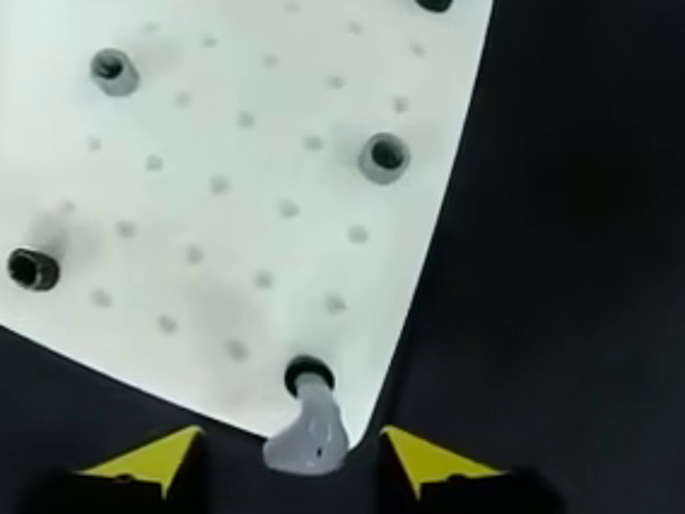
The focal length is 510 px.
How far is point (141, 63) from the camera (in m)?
0.14
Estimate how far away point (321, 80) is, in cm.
14.2
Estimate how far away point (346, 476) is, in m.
0.14
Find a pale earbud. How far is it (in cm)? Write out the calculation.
Location: (307, 437)
Edges: (292, 421), (348, 450)
Span in pixels = √((348 − 292)² + (450 − 421)²) = 63 px
True span ≈ 1.3 cm
Distance from the camera = focal length × true span / span in pixels = 510 × 1.3 / 63 = 10.5 cm
